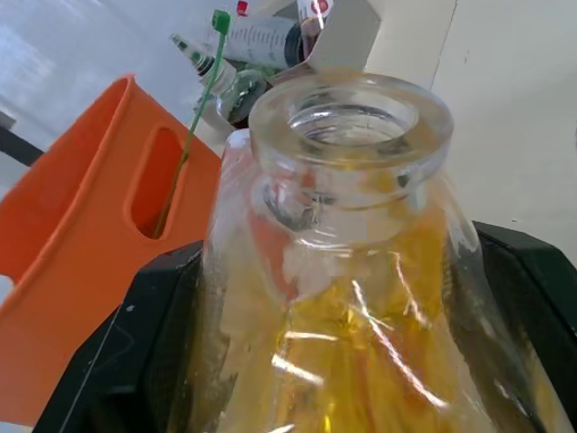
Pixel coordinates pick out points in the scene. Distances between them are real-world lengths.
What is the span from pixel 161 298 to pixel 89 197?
0.15 metres

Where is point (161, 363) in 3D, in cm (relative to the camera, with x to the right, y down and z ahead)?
(-1.8, 2.1, 6.4)

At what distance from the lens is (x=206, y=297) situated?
0.08m

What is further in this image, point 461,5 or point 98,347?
point 461,5

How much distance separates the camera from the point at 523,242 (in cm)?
7.9

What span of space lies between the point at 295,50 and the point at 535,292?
14.77 inches

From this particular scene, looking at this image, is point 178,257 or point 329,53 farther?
point 329,53

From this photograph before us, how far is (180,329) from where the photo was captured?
0.234 feet

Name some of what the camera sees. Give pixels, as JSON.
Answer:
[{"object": "bottle", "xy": [358, 271]}]

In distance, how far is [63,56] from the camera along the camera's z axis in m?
0.63

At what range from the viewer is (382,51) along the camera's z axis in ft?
1.23

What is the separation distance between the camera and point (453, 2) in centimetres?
34.1

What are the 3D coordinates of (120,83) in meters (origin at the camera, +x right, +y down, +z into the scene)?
(-0.111, -0.088, 0.293)

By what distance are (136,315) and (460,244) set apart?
5.8 cm

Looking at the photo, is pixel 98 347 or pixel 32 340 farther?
pixel 32 340

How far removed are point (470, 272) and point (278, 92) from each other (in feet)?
0.18

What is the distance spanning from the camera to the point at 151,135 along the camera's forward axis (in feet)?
0.82

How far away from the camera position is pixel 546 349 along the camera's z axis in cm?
6.7
